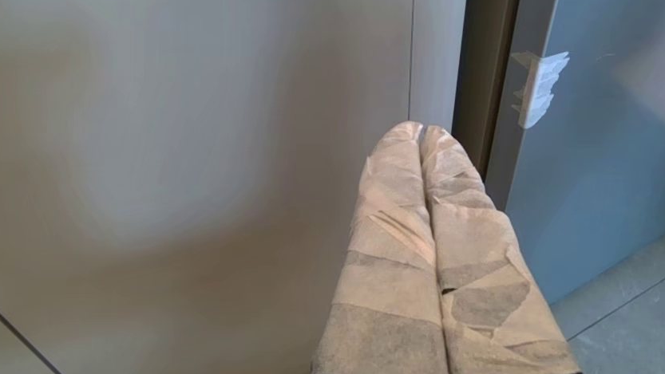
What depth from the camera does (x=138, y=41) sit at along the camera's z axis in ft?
1.273

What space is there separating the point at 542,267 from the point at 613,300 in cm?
32.5

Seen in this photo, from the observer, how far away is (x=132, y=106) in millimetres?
419

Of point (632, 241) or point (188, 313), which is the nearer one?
point (188, 313)

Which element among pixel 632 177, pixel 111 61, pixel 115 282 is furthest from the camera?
pixel 632 177

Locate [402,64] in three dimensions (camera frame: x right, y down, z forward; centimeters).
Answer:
(7.4, -12.7, 53.1)

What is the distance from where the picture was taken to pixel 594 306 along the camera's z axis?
1052 millimetres

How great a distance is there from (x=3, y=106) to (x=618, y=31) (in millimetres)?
573

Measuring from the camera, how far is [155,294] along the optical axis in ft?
1.890

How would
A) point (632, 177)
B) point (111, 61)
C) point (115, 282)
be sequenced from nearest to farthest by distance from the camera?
point (111, 61), point (115, 282), point (632, 177)

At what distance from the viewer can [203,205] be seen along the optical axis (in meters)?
0.525

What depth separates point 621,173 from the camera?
30.18 inches

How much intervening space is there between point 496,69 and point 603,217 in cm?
43.1

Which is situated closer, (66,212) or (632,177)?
(66,212)

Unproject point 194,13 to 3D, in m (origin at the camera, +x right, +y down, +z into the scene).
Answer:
(-0.103, -0.131, 0.393)

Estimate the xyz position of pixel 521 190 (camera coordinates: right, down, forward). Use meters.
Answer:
(0.247, 0.005, 0.658)

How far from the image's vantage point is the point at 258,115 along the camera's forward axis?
0.483 meters

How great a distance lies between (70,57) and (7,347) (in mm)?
316

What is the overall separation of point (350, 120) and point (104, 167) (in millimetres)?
238

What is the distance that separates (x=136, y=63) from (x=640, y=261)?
1.134 meters

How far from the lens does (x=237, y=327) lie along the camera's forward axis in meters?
0.696

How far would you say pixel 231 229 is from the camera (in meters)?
0.566
